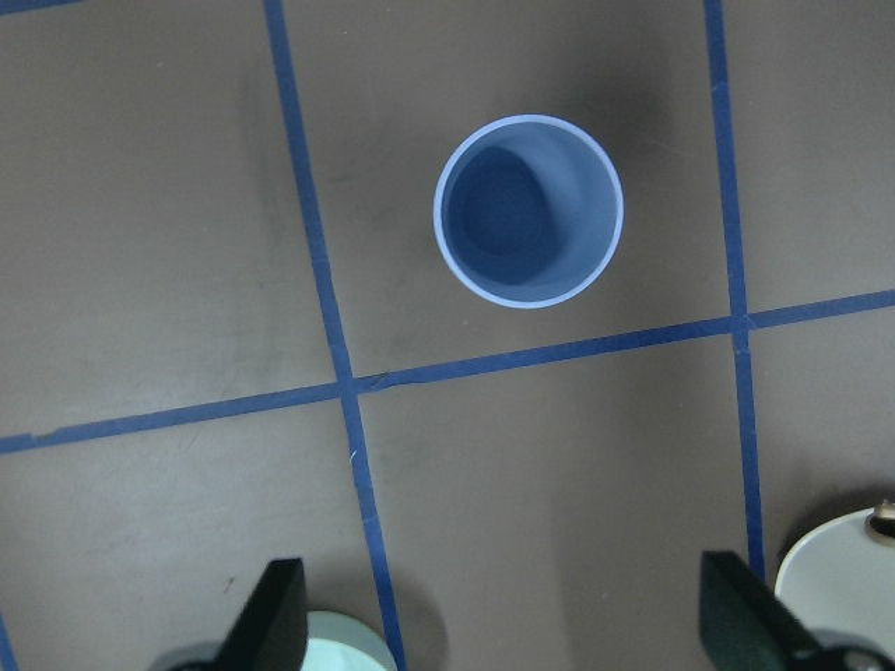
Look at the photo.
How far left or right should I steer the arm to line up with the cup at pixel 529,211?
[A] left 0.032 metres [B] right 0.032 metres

B

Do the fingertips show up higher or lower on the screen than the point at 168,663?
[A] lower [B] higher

B

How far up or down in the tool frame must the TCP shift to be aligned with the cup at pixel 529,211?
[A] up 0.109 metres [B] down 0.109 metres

A

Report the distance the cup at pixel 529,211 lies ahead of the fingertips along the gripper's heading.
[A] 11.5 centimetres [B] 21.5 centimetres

B

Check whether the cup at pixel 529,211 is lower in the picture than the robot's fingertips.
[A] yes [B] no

B

